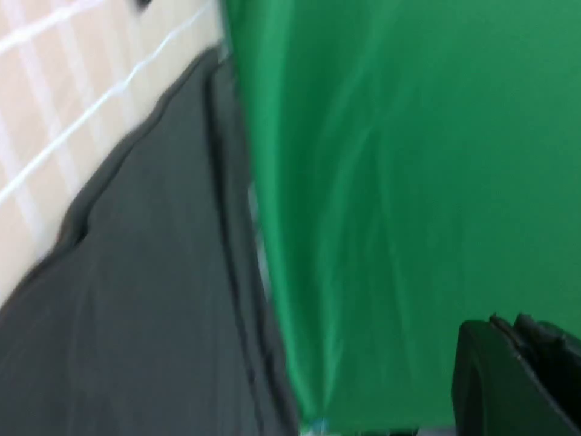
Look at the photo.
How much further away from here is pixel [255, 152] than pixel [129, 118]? Around 0.225 m
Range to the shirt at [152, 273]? Around 0.299 m
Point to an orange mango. I can't tell, because I don't see any orange mango.
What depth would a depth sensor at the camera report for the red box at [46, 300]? I'd need a view that shows the red box, and this one doesn't.
